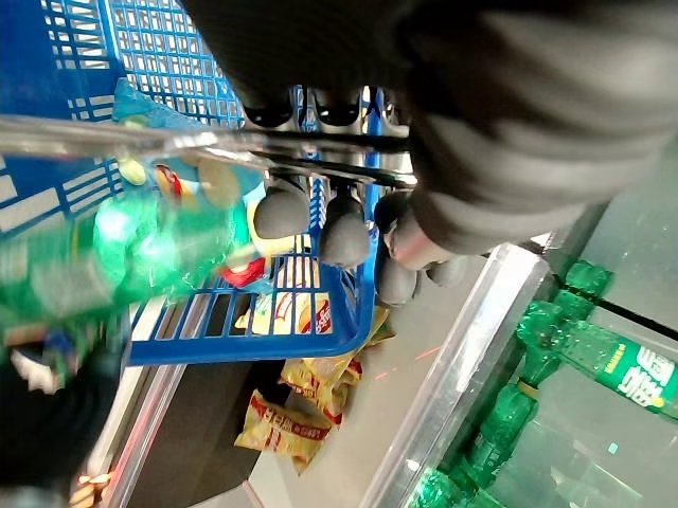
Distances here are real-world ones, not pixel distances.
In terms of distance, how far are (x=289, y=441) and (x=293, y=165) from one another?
746mm

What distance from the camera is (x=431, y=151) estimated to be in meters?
0.064

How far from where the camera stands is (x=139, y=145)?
0.103 meters

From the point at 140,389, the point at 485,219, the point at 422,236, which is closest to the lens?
the point at 485,219

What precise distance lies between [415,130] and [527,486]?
608 millimetres

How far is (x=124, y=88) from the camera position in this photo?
0.961ft

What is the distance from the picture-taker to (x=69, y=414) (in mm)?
139

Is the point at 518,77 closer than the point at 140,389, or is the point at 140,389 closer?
the point at 518,77

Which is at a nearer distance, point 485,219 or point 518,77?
point 518,77

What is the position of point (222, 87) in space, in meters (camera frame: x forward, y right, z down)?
(0.333, -0.124, -0.187)

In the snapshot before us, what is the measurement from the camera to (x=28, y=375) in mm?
131

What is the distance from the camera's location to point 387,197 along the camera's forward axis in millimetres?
127

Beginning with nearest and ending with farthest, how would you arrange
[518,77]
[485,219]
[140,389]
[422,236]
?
[518,77] < [485,219] < [422,236] < [140,389]

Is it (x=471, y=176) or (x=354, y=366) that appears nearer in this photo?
(x=471, y=176)

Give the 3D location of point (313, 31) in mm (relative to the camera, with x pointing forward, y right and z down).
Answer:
(60, -6, -44)

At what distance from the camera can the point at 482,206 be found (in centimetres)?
6.6

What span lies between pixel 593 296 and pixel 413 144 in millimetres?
570

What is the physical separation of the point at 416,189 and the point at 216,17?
5.3 cm

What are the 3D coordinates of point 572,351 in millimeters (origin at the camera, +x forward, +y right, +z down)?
(389, 264, 92)

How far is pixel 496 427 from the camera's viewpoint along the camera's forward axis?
1.704ft

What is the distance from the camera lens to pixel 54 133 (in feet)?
0.313

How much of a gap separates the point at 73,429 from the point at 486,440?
1.784 feet

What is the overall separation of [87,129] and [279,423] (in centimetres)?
73.2
